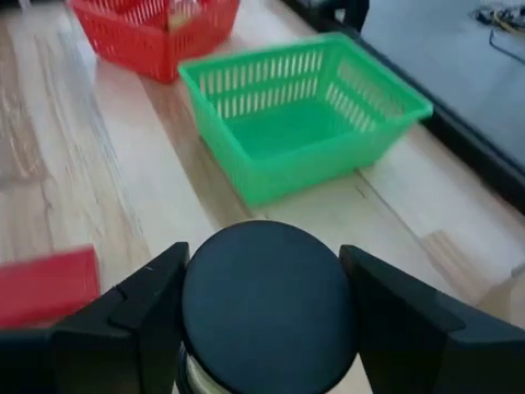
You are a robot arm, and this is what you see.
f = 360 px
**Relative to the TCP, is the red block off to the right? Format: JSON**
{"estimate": false}

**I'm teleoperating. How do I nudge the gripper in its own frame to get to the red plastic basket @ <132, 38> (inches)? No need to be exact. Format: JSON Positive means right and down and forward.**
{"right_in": -4, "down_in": -3, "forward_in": 10}

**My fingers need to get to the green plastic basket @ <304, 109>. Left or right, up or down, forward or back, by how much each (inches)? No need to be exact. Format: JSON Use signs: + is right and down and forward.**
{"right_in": 2, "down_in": -1, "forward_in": 9}

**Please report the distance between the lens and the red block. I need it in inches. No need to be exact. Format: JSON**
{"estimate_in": 7}

